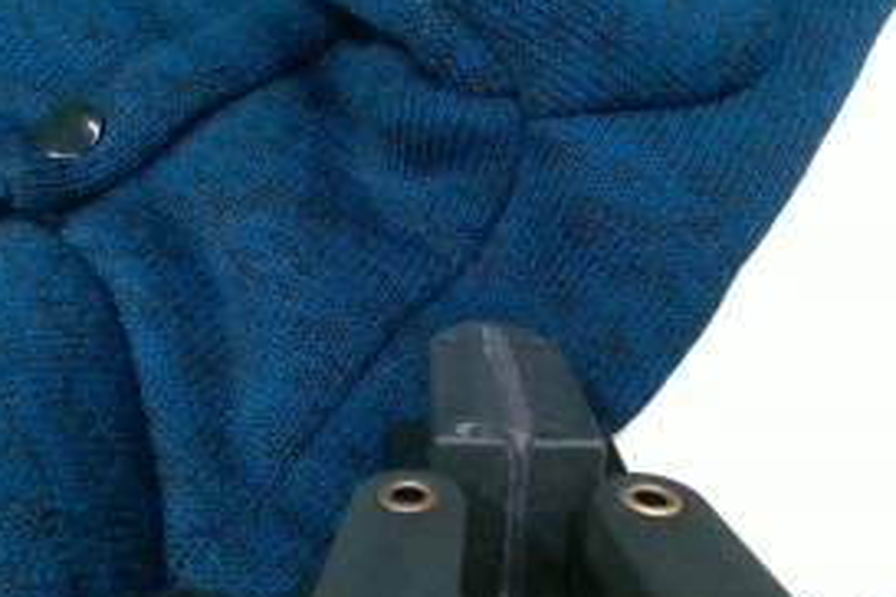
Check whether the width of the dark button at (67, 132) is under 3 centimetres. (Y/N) Y
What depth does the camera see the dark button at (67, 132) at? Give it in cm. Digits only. 12.1
